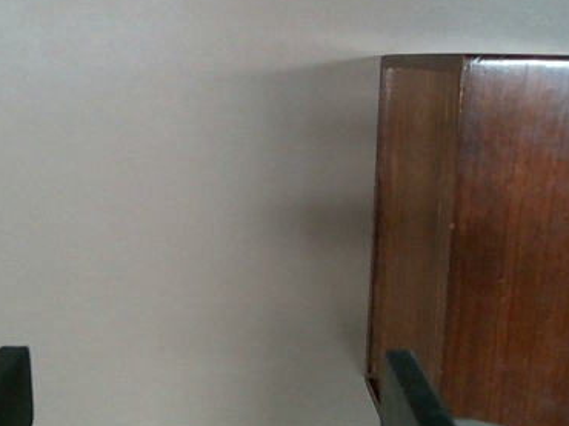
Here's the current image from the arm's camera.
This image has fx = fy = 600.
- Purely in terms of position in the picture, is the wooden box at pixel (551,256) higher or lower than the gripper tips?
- In the picture, the wooden box at pixel (551,256) appears higher than the gripper tips.
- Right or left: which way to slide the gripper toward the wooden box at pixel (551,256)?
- The wooden box at pixel (551,256)? right.
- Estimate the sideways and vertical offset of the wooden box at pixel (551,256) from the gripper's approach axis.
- Shift 21.9 centimeters right and 2.7 centimeters down.
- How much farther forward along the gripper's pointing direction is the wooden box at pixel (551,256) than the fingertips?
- About 23.8 centimeters along the axis.
